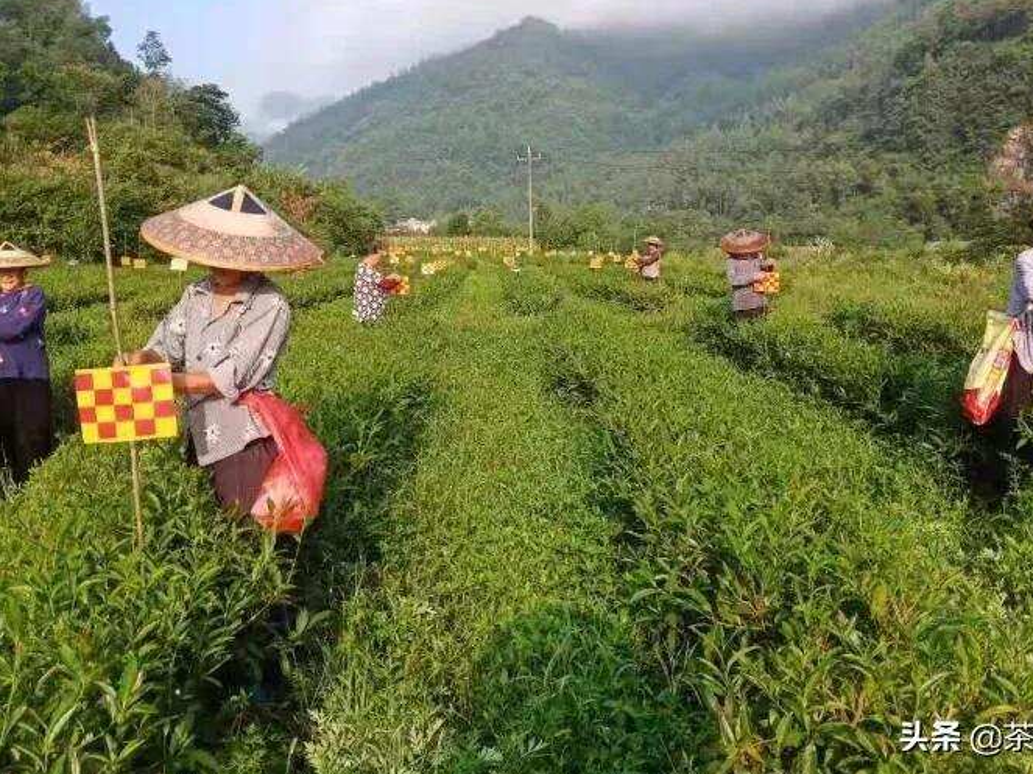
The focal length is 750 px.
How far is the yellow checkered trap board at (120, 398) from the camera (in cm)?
276.4
